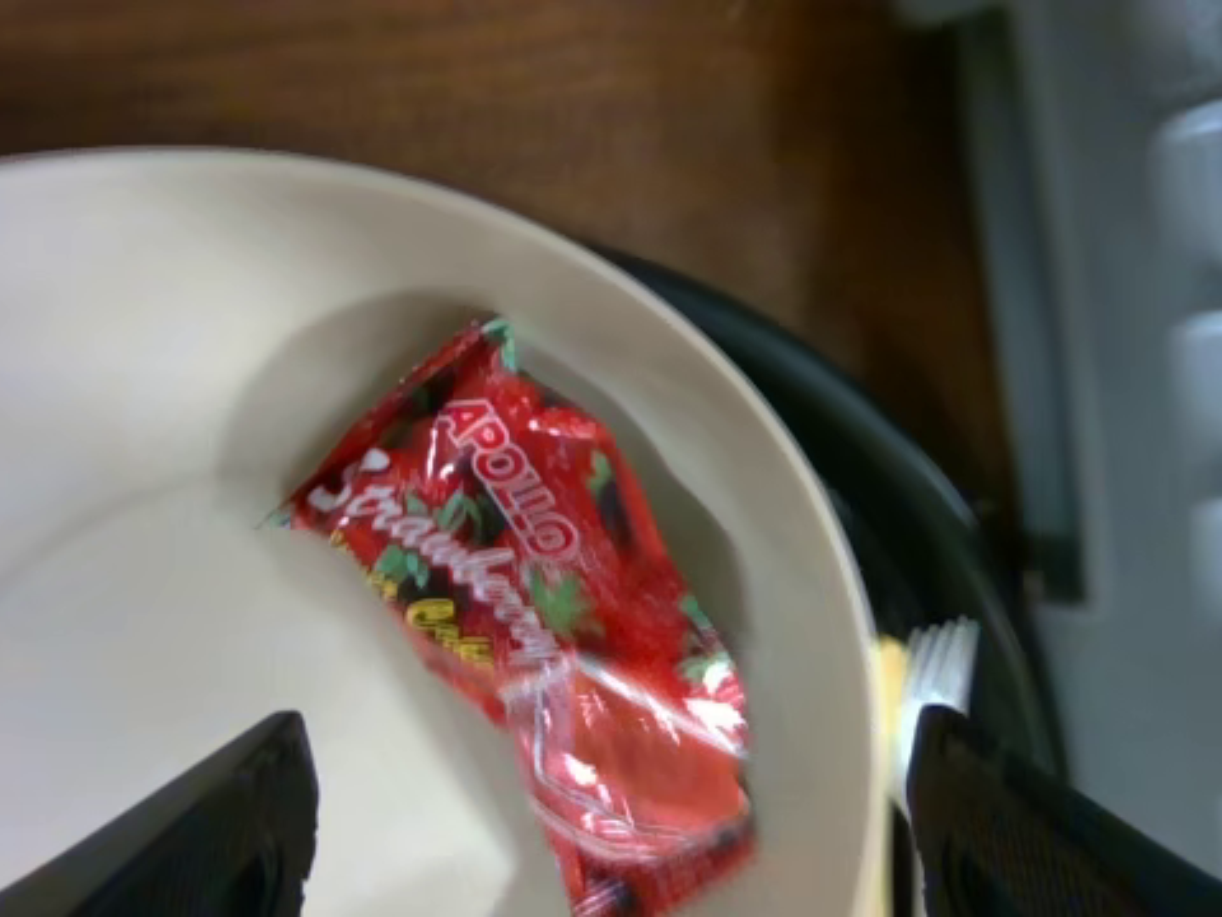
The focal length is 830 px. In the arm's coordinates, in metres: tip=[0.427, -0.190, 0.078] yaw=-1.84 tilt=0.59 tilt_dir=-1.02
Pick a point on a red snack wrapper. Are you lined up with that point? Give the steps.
Red snack wrapper: at (472, 492)
Going straight down, the gripper lands at: (491, 649)
Error right in the image ≈ -0.002 m
Error up in the image ≈ 0.026 m
Image right, in the arm's axes = (cos(yaw), sin(yaw)) = (cos(-1.84), sin(-1.84)) = (-0.266, -0.964)
Image up, in the arm's axes = (-sin(yaw), cos(yaw)) = (0.964, -0.266)
Move = error right * image right + error up * image up = -0.002 * (-0.266, -0.964) + 0.026 * (0.964, -0.266) = (0.026, -0.005) m
Target = tip + move = (0.427, -0.190) + (0.026, -0.005) = (0.453, -0.195) m
Distance to move = sqrt(0.026^2 + (-0.005)^2) = 0.026 m
Lined up (within 0.02 m)? 0.026 >= 0.02, so no
